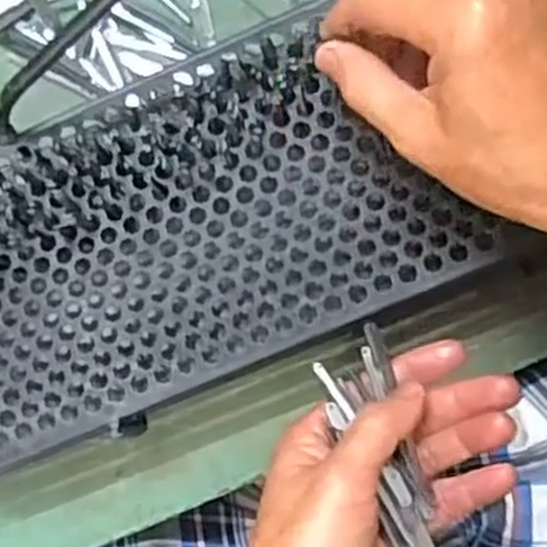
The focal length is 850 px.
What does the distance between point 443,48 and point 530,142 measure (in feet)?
0.143

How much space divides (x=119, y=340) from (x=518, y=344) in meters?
0.202

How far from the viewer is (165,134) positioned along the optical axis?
1.295 ft

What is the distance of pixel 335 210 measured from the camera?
15.36 inches

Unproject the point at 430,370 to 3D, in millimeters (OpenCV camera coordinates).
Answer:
(66, 42, 368)

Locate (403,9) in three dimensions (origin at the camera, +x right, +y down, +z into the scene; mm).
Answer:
(45, -93, 313)

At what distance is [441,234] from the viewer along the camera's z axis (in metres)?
0.386

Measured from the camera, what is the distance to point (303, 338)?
379 mm

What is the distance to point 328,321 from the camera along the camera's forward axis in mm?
380

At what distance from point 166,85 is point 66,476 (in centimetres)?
20.9

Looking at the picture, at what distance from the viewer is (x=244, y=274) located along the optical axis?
1.277ft

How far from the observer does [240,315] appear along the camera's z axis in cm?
38.7

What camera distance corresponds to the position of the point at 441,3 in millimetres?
304

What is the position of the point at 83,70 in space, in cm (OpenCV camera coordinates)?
(-10.5, -11.1, 46.8)

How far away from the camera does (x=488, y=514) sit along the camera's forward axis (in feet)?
1.477
